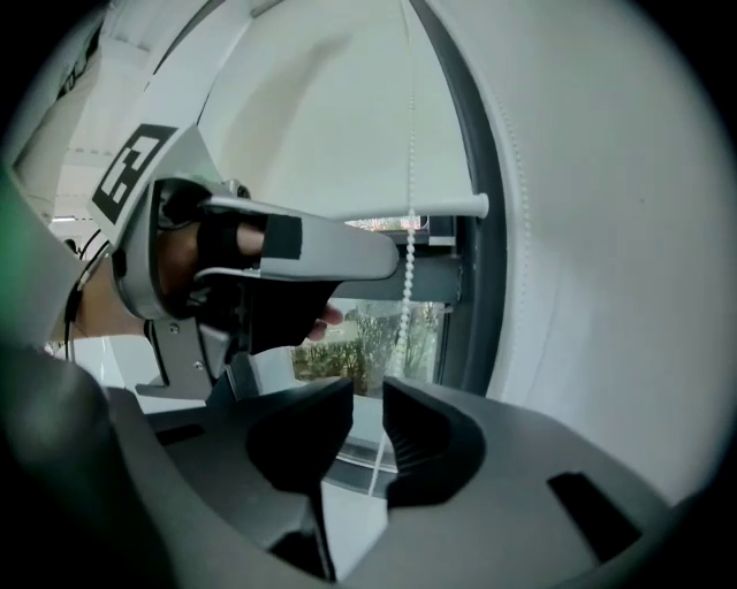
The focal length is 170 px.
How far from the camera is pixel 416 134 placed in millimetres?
151

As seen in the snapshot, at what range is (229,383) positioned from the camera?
1.743ft

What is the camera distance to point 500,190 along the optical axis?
0.142m

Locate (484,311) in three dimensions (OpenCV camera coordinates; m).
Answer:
(0.122, 0.022, 0.163)

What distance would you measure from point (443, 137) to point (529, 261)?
0.506 feet

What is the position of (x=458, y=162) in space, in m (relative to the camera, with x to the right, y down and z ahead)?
(0.093, -0.131, 0.143)

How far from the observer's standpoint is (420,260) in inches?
9.00

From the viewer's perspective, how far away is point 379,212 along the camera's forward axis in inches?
6.77

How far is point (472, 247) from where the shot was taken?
16.9 centimetres

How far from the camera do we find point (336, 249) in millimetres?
83

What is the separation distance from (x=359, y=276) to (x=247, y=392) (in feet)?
2.780

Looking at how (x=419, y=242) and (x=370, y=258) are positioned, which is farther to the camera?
(x=419, y=242)

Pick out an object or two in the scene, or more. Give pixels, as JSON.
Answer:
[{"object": "chain", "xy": [411, 266]}]

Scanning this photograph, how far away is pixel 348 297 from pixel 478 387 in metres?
0.215

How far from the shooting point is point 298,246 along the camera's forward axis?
73 mm

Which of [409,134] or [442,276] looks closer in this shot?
[409,134]

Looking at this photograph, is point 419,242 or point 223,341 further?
point 419,242

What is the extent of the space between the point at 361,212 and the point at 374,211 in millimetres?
16
